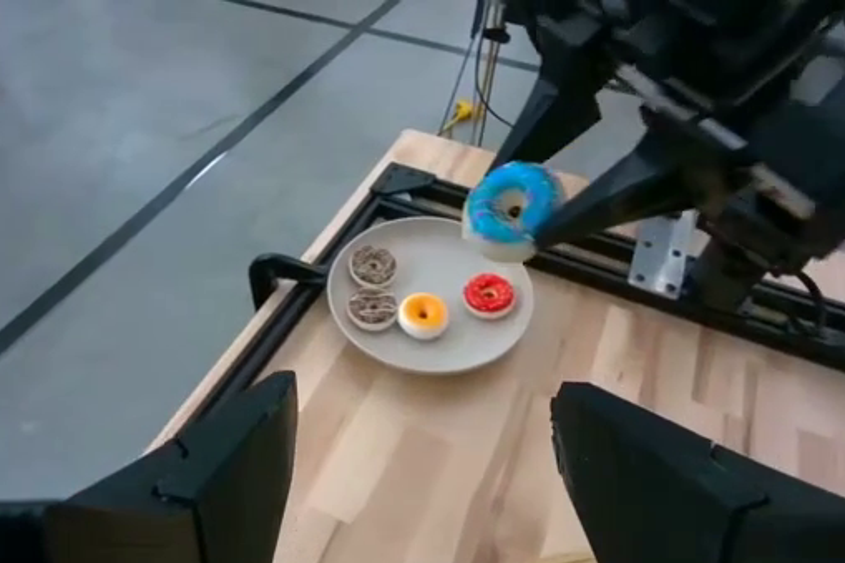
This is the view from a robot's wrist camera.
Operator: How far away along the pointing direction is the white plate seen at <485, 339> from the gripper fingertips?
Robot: Still 37 cm.
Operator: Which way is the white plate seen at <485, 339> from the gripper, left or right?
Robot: It's right for the white plate seen at <485, 339>.
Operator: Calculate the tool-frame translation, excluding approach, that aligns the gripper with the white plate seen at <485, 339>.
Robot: Move 9 cm to the right and 15 cm down.
